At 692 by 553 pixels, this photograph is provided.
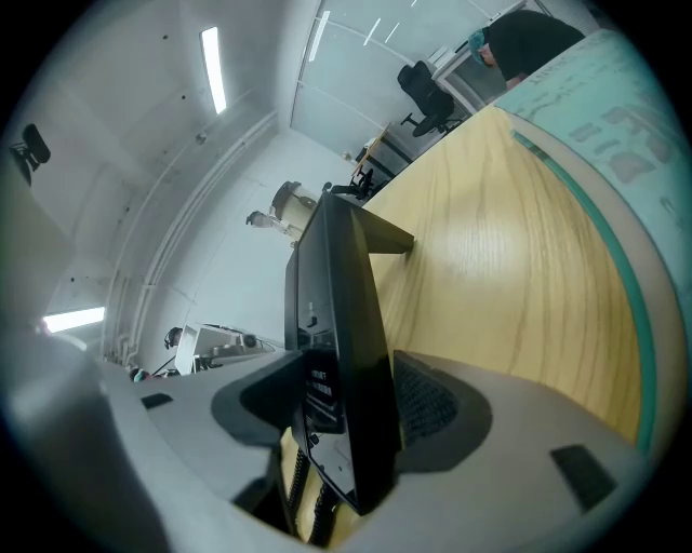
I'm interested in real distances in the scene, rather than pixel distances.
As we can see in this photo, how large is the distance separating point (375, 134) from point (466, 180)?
3.103 meters

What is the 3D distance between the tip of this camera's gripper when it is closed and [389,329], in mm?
70

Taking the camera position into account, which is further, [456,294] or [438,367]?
[456,294]

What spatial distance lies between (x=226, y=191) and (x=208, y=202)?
1.338 ft

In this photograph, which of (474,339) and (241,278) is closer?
(474,339)

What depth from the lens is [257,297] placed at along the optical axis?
2732 millimetres

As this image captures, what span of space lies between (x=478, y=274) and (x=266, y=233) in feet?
10.432

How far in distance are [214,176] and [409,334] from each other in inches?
136.95

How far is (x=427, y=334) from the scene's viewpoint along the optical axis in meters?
0.115

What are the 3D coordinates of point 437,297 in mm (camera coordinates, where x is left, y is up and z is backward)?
(-76, -19, -123)

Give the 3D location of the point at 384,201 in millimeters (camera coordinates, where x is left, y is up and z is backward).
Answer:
(-87, 161, -340)

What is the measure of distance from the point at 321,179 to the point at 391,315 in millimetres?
3576

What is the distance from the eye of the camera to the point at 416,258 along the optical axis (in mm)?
169

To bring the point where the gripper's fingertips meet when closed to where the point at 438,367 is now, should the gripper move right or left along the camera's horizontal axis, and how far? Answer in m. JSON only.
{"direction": "right", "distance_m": 0.049}

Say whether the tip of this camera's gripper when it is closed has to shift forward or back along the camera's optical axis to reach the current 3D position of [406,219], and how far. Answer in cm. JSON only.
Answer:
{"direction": "forward", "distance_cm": 11.9}

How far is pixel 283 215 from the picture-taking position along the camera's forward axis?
0.295m

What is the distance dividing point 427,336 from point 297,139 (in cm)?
421.8

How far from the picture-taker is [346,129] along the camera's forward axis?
236.1 cm

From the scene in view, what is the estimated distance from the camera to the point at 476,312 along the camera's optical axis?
8.8cm

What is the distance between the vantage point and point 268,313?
109.62 inches

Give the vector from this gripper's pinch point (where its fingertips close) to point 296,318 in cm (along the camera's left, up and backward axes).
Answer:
(3.1, 1.8, -1.8)

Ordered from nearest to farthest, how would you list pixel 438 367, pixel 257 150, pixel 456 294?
pixel 438 367 → pixel 456 294 → pixel 257 150

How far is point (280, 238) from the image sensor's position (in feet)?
9.406

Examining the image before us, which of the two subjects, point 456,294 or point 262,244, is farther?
point 262,244

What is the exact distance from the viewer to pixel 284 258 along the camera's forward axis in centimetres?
289.3

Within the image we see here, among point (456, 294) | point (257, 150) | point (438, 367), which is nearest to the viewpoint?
point (438, 367)

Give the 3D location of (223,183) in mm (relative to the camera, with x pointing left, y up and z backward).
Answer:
(2348, 1759, -2487)
